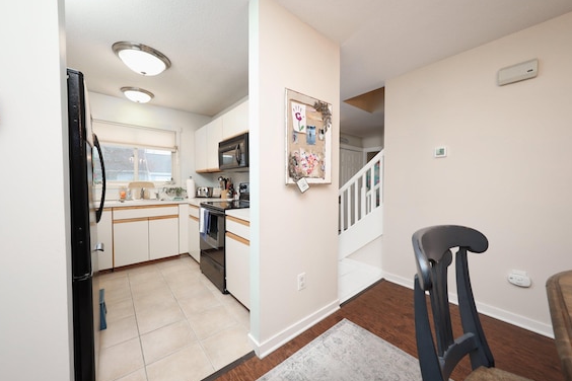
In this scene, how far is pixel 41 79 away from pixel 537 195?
9.78 ft

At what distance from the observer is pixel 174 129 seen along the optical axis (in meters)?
3.51

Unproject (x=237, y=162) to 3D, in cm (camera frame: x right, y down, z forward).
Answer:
(-58, -33, 249)

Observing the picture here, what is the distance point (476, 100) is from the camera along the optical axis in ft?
6.14

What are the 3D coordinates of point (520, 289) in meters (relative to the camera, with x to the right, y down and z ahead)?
(1.91, 0.81, 1.71)

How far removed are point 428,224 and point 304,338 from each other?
1664 mm

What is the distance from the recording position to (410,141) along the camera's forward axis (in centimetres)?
228

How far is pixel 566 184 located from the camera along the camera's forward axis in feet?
5.03

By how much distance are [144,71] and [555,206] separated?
368 cm

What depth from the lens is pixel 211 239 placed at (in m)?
2.32

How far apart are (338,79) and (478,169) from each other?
4.89 ft

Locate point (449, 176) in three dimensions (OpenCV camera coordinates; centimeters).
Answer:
(159, -13, 203)

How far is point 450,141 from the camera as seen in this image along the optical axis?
2014 millimetres

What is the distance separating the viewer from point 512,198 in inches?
68.2

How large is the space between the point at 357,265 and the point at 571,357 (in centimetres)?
253

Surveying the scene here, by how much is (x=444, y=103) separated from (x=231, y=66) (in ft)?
7.17

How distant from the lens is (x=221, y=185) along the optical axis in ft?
11.7

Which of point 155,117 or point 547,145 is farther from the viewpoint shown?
point 155,117

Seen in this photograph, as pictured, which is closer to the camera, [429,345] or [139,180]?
[429,345]

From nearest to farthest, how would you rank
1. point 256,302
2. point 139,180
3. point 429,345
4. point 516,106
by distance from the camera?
point 429,345, point 256,302, point 516,106, point 139,180

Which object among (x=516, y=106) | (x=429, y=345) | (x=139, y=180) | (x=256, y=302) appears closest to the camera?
(x=429, y=345)

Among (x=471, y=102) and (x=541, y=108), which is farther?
(x=471, y=102)

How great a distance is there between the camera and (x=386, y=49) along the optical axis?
6.29 feet
